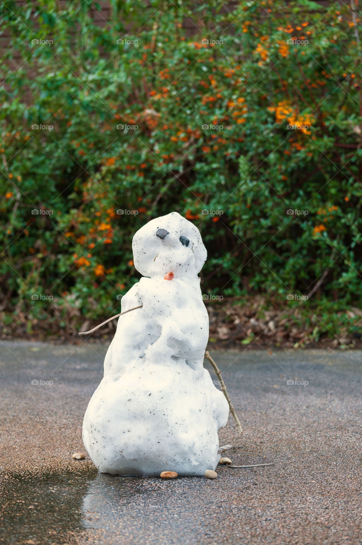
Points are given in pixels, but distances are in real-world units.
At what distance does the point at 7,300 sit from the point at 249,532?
20.9 ft

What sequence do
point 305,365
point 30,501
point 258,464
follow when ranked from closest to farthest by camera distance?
point 30,501, point 258,464, point 305,365

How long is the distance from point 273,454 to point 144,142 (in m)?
4.96

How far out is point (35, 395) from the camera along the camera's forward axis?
14.3 feet

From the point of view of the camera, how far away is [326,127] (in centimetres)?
665

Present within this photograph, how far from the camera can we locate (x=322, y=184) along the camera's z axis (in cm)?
682

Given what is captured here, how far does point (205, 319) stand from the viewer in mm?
2834

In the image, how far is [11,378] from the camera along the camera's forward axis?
4914 mm

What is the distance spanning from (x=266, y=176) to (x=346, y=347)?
218 centimetres

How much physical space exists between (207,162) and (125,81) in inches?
59.5

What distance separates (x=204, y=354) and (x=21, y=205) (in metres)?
5.60

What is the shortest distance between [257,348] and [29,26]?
209 inches

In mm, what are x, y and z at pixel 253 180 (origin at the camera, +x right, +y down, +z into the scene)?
(873, -1100, 6590)

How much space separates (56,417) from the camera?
3777 millimetres

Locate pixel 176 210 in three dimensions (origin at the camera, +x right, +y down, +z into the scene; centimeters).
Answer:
(-6, -79, 709)

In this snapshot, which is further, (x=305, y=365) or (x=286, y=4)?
(x=286, y=4)

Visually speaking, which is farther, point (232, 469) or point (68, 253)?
point (68, 253)

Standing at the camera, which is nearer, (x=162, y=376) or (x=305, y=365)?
(x=162, y=376)

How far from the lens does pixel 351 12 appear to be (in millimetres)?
6777

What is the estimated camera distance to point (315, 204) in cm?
651

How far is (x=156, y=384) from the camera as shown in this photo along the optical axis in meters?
2.70

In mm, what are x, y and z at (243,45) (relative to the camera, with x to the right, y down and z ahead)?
(783, -2837, 6879)

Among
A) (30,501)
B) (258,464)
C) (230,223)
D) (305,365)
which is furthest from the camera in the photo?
(230,223)
